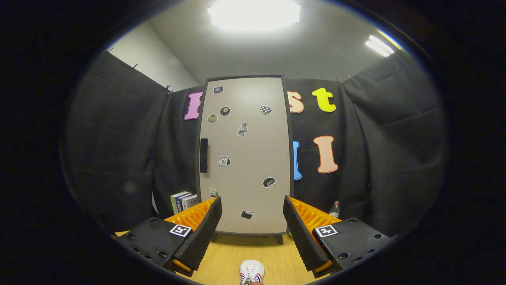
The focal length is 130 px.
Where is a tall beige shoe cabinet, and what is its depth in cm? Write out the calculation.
Position in the image: (245, 154)
Opposite edges: (196, 155), (293, 155)
Span in pixels = 293 - 196 = 97 px
True span ≈ 37.5 cm
Distance = focal length · true span / span in pixels = 130 · 37.5 / 97 = 50.3 cm
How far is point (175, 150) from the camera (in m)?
0.986
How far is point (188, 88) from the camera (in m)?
1.089
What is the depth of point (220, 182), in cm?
47.0
